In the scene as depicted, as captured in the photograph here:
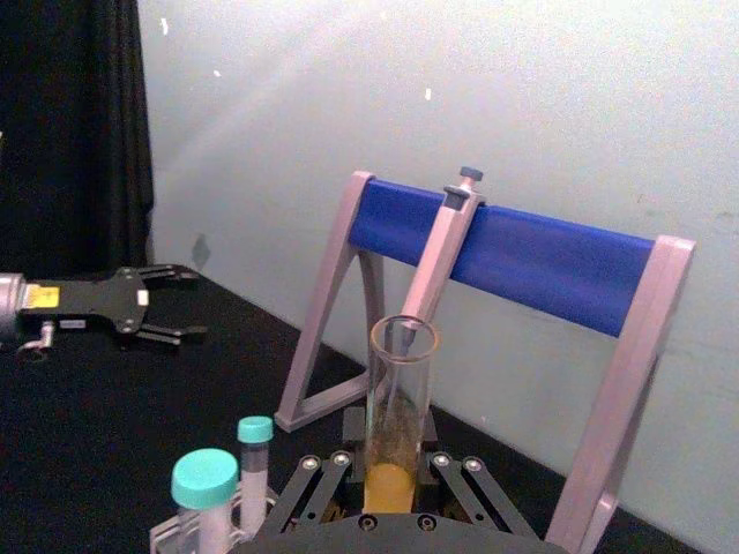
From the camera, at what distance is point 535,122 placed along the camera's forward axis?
1.419 feet

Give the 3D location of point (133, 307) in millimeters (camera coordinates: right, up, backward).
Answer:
(-211, -27, -409)

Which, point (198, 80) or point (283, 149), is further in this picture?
point (198, 80)

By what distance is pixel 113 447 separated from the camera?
0.427 metres

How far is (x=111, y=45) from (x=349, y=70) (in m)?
0.581

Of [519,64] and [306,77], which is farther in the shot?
[306,77]

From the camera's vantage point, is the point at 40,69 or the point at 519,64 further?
the point at 40,69

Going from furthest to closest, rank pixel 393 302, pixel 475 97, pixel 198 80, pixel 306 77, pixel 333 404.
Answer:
pixel 198 80 → pixel 306 77 → pixel 393 302 → pixel 333 404 → pixel 475 97

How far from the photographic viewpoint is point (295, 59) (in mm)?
632

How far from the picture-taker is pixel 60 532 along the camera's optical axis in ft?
1.107

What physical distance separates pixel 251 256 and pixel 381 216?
0.411 m

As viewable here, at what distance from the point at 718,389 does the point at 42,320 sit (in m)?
0.564

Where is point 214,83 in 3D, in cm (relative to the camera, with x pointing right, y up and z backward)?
(-25.9, 33.0, -76.8)

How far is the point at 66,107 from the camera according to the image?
0.857 metres

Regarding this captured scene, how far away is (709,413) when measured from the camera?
1.236ft

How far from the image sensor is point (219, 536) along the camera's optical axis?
0.248 m

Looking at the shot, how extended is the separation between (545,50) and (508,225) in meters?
0.189

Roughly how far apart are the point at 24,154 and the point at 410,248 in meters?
0.817

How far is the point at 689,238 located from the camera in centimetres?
36.7

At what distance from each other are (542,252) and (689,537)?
0.302 m

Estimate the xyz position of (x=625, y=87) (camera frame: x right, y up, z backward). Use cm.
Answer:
(21.7, 16.0, -37.9)

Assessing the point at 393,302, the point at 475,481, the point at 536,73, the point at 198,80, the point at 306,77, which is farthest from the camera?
the point at 198,80

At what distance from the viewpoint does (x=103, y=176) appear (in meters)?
0.926
